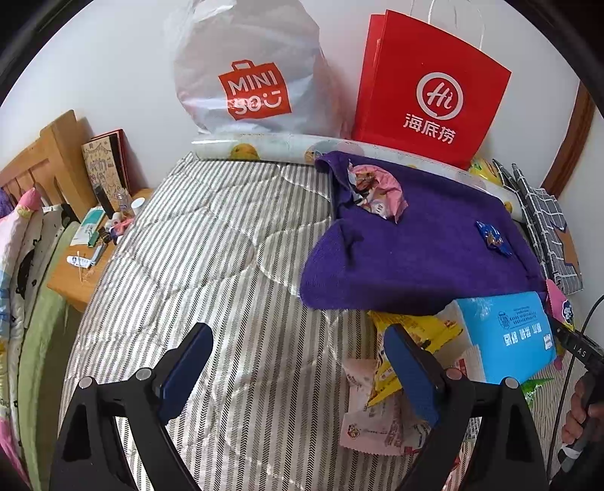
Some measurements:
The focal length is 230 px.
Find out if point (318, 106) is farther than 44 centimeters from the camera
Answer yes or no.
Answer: No
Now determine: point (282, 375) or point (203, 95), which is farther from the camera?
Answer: Point (203, 95)
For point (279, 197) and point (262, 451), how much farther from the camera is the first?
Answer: 15.6 centimeters
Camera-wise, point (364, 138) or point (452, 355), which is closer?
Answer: Point (452, 355)
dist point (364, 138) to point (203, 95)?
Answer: 26.7 centimeters
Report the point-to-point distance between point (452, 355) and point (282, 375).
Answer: 12.5 centimeters
